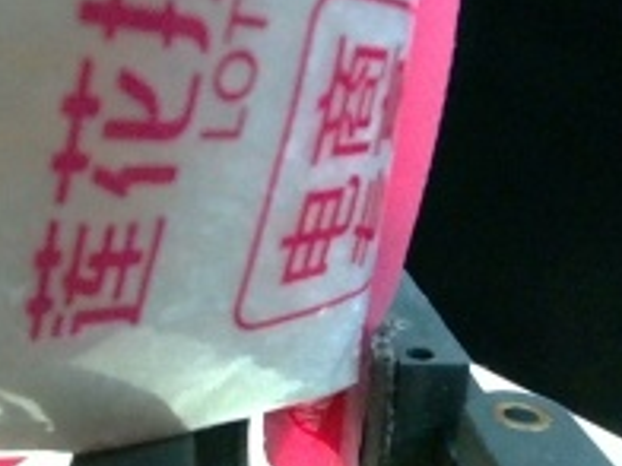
> Find the real distance, not the image one, between the packet at (36, 150) and the point at (233, 226). Answer in metres. Roughly is fine.
0.02 m
> The packet at (36, 150) nearer to the lens than the point at (582, 150)? (Y/N)
Y
> Which has the larger distance to the camera, the point at (423, 328) or the point at (233, 226)?
the point at (423, 328)
> What is the depth value of the point at (96, 435)? Answer in metres. Roughly is fine.
0.06 m
> As seen in the photo, which lies farther from the camera: the point at (591, 96) or the point at (563, 442)?
the point at (591, 96)
